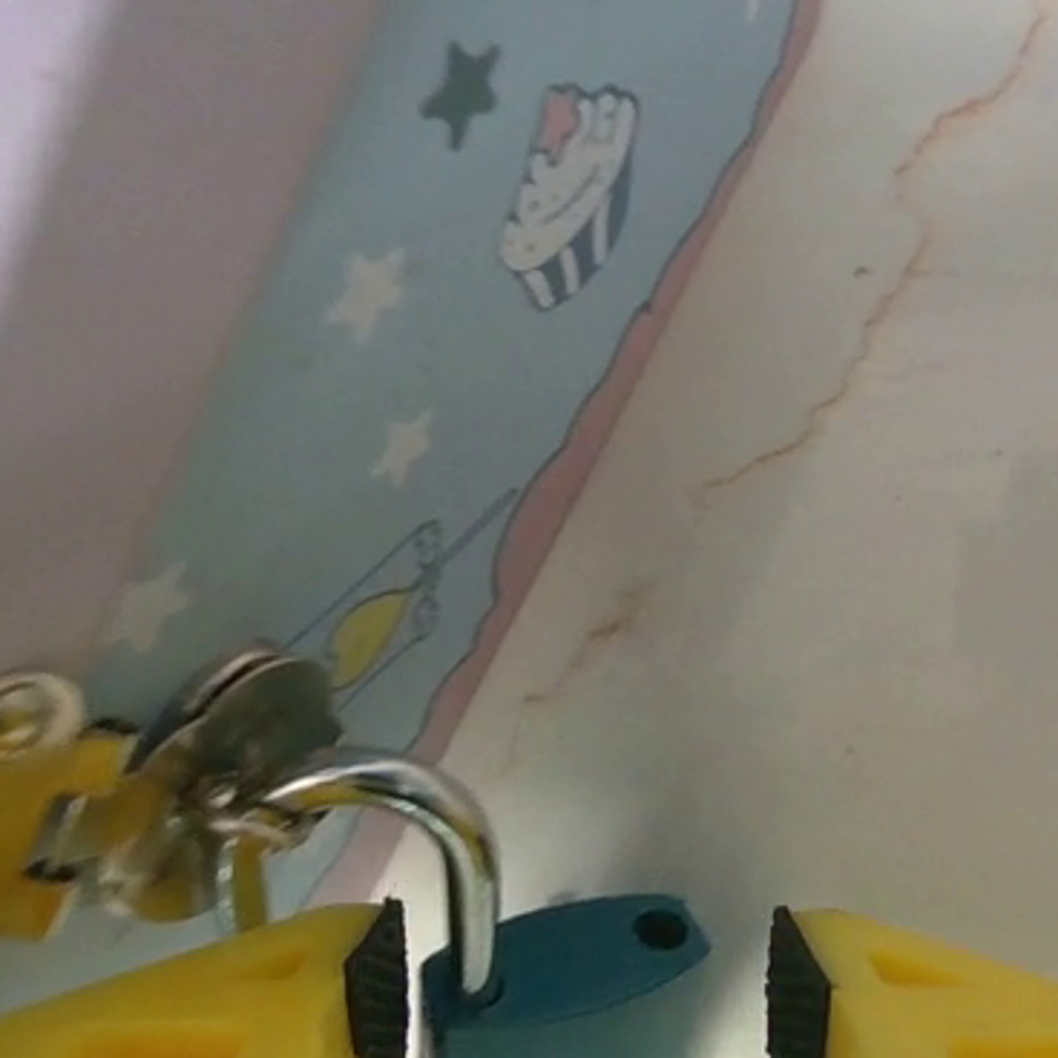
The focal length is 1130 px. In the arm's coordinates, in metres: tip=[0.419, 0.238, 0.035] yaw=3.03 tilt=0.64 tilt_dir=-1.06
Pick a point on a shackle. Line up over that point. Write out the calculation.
Shackle: at (429, 812)
Spot straight below the gripper: (618, 940)
Offset right in the image ≈ -0.009 m
Offset up in the image ≈ 0.013 m
Image right, in the arm's axes = (cos(yaw), sin(yaw)) = (cos(3.03), sin(3.03)) = (-0.994, 0.111)
Image up, in the arm's axes = (-sin(yaw), cos(yaw)) = (-0.111, -0.994)
Move = offset right × image right + offset up × image up = -0.009 × (-0.994, 0.111) + 0.013 × (-0.111, -0.994) = (0.008, -0.014) m
New position = tip + move = (0.419, 0.238) + (0.008, -0.014) = (0.427, 0.224) m
Distance to move = √(0.008² + (-0.014)²) = 0.016 m
Lined up to begin with (within 0.02 m)? 0.016 < 0.02, so yes
